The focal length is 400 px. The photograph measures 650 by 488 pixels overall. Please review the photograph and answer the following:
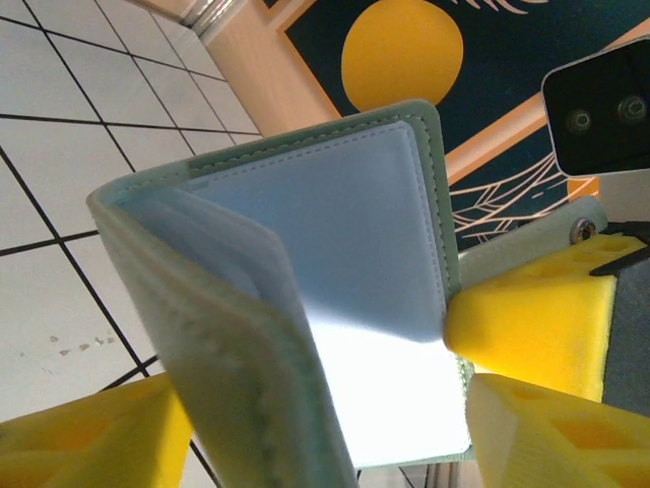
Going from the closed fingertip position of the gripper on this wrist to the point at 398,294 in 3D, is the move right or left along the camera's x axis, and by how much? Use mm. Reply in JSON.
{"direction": "right", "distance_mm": 17}

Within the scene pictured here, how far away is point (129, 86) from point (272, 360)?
440 mm

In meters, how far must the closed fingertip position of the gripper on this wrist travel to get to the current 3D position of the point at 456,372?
0.040

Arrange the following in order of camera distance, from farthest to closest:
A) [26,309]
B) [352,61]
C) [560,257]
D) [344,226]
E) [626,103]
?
[352,61]
[26,309]
[626,103]
[560,257]
[344,226]

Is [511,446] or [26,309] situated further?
[26,309]

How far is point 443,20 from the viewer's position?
0.564m

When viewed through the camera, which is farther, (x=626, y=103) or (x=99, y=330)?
(x=99, y=330)

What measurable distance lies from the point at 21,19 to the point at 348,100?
41.6 cm

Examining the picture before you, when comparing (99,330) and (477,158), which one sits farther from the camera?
(477,158)

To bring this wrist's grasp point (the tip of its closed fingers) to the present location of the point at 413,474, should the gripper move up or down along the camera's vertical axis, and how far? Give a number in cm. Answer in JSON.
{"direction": "down", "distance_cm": 23.1}

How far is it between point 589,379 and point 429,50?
0.583 m

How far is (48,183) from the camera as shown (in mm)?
279

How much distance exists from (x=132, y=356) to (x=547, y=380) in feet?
0.816

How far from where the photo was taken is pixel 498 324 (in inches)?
3.99

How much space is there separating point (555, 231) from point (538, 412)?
6.9 centimetres

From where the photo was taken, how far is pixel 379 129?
86 mm

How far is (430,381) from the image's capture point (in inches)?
4.46

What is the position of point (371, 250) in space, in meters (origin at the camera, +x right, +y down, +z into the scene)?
(0.011, 0.001, 0.095)

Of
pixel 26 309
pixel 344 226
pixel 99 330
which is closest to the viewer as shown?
pixel 344 226

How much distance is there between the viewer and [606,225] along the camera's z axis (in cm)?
13.3

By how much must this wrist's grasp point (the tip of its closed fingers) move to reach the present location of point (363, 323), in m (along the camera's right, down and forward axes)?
(0.009, -0.014, 0.010)

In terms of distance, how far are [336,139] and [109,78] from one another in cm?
40.2

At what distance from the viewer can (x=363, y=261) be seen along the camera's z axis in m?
0.096

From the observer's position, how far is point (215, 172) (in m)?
0.087

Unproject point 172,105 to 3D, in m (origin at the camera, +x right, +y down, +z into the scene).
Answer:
(-0.175, -0.164, 0.464)

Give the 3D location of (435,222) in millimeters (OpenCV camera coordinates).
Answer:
(27, -6, 95)

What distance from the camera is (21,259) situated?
238 mm
